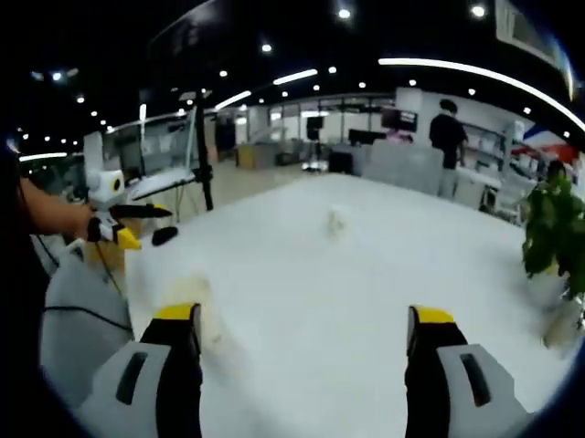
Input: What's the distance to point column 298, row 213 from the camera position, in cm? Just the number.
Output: 65
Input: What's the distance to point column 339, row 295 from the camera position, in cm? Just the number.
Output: 32
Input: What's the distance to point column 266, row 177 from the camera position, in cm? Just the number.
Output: 458
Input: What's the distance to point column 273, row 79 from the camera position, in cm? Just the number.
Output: 405
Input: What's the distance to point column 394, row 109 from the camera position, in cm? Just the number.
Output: 232
